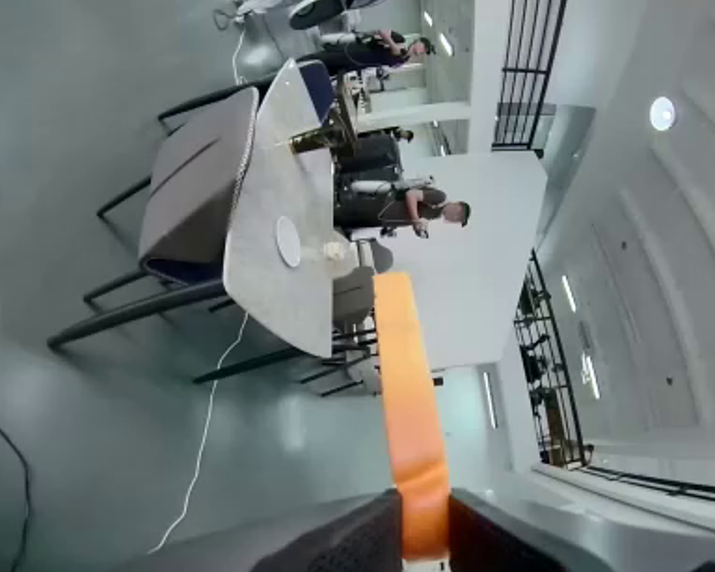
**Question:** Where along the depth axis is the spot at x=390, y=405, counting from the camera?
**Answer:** Close to 4.1 inches.

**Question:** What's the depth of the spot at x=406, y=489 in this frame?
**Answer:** It's roughly 3.3 inches from the lens.

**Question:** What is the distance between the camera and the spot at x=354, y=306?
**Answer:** Looks like 78.9 inches.

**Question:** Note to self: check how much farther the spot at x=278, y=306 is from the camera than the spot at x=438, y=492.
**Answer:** By about 26.5 inches.

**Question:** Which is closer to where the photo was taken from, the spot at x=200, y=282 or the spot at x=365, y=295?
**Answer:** Going with the spot at x=200, y=282.

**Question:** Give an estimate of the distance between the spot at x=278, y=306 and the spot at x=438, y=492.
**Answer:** About 28.1 inches, straight-line.

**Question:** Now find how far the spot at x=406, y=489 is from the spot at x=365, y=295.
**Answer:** That's roughly 75.5 inches.

